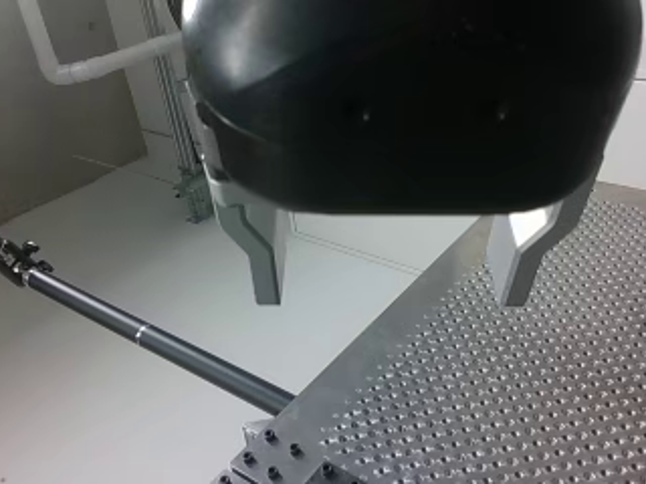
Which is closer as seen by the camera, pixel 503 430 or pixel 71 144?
pixel 503 430

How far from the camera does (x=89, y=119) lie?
2547 millimetres

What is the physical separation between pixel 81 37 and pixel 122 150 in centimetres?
53.9

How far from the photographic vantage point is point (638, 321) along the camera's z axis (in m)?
0.67

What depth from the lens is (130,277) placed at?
6.783 ft

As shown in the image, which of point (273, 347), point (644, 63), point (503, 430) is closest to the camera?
point (503, 430)

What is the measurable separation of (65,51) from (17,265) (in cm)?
157.2

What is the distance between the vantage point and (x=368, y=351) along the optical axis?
0.67m

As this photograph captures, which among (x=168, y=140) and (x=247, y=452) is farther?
(x=168, y=140)

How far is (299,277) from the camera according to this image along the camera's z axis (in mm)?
1973

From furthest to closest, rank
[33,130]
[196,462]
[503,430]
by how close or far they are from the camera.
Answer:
[33,130]
[196,462]
[503,430]

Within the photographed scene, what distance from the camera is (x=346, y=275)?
6.407ft

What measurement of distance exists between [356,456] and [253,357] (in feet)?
3.76

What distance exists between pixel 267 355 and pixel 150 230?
2.939 ft

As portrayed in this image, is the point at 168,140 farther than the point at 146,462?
Yes

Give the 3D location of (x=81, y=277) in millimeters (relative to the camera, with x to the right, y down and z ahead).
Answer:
(-808, 119, 2093)

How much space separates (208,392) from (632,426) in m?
1.26

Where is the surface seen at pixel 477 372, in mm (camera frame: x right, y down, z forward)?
(160, 135, 626)

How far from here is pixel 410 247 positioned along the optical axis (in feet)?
6.13

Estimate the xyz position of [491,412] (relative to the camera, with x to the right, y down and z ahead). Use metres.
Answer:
(0.161, 0.163, 0.578)

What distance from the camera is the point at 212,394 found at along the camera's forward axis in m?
1.62

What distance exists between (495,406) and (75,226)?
84.49 inches

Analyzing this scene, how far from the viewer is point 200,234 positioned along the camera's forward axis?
2263 mm
